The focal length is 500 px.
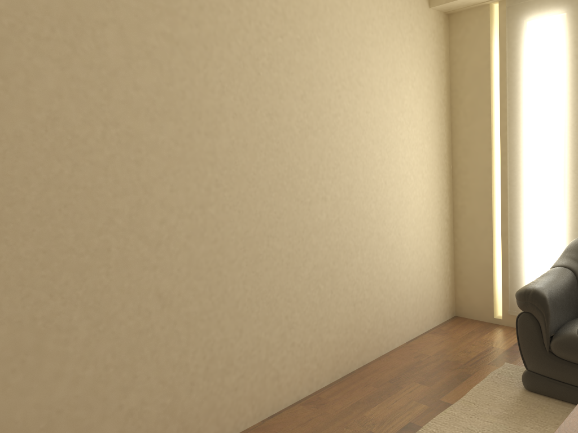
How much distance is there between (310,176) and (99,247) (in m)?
1.38

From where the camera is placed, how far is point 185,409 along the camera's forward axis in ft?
8.33

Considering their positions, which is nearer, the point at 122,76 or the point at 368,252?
the point at 122,76

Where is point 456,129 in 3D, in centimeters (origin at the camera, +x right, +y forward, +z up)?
(142, 424, 73)

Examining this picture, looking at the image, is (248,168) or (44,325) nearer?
(44,325)

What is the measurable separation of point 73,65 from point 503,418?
2800 millimetres

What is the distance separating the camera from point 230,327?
2715mm

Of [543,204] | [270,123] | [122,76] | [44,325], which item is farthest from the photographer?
[543,204]

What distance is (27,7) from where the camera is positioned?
1.95 metres

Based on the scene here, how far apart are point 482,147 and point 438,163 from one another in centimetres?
37

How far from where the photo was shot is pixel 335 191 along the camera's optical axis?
3.27 meters

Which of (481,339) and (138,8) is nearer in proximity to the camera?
(138,8)

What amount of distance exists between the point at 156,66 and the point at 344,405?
7.16ft

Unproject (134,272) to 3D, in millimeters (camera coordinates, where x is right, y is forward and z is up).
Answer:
(-715, 2308, -256)

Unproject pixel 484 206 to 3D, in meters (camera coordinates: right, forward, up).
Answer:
(1.62, 4.16, 0.08)

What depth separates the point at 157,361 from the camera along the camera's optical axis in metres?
2.41

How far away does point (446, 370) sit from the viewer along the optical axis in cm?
340

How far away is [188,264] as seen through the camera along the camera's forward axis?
2.51m

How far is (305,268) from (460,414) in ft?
3.97

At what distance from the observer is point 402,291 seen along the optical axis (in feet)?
12.7

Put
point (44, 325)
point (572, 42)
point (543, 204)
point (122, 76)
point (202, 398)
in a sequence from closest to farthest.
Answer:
point (44, 325) → point (122, 76) → point (202, 398) → point (572, 42) → point (543, 204)

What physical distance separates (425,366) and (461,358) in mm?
304

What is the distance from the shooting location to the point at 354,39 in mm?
3331
